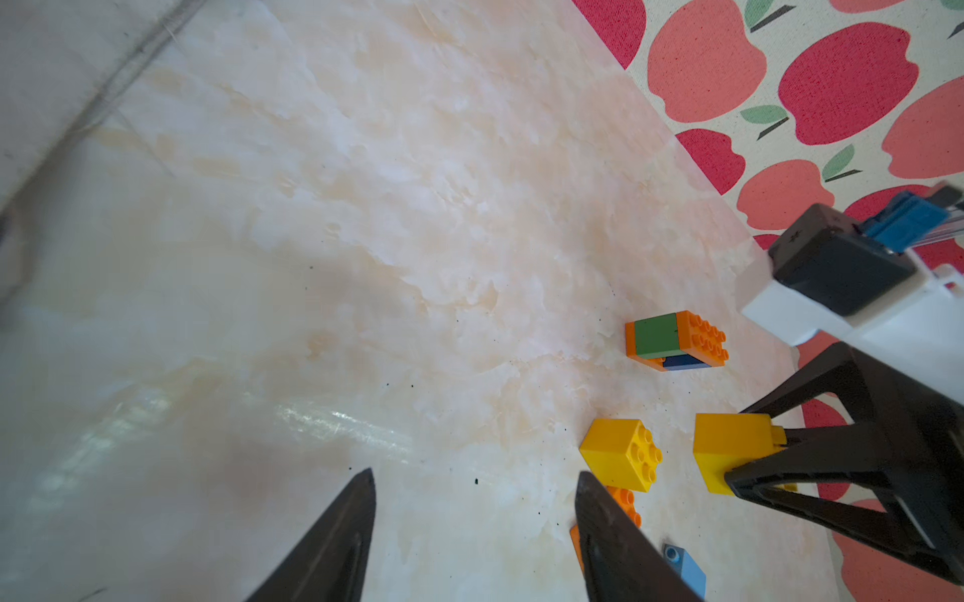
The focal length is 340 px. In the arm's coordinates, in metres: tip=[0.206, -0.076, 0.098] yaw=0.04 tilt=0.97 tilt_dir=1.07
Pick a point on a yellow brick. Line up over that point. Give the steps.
Yellow brick: at (620, 452)
Spot straight below the gripper: (364, 455)
Error right in the image ≈ 0.162 m
Error up in the image ≈ -0.006 m
Image right, in the arm's axes = (cos(yaw), sin(yaw)) = (cos(0.04), sin(0.04)) = (0.999, 0.040)
Image up, in the arm's axes = (-sin(yaw), cos(yaw)) = (-0.040, 0.999)
Move = error right × image right + error up × image up = 0.162 × (0.999, 0.040) + (-0.006) × (-0.040, 0.999) = (0.162, 0.000) m
Target = tip + move = (0.206, -0.076) + (0.162, 0.000) = (0.368, -0.076) m
Distance to move = √(0.162² + 0.000²) = 0.162 m
Lined up already (within 0.02 m)? 0.162 ≥ 0.02, so no
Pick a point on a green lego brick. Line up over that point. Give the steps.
Green lego brick: at (657, 331)
Spot straight below the gripper: (364, 455)
Error right in the image ≈ 0.246 m
Error up in the image ≈ 0.082 m
Image right, in the arm's axes = (cos(yaw), sin(yaw)) = (cos(0.04), sin(0.04)) = (0.999, 0.040)
Image up, in the arm's axes = (-sin(yaw), cos(yaw)) = (-0.040, 0.999)
Move = error right × image right + error up × image up = 0.246 × (0.999, 0.040) + 0.082 × (-0.040, 0.999) = (0.242, 0.092) m
Target = tip + move = (0.206, -0.076) + (0.242, 0.092) = (0.448, 0.016) m
Distance to move = √(0.242² + 0.092²) = 0.259 m
Lined up already (within 0.02 m)? 0.259 ≥ 0.02, so no
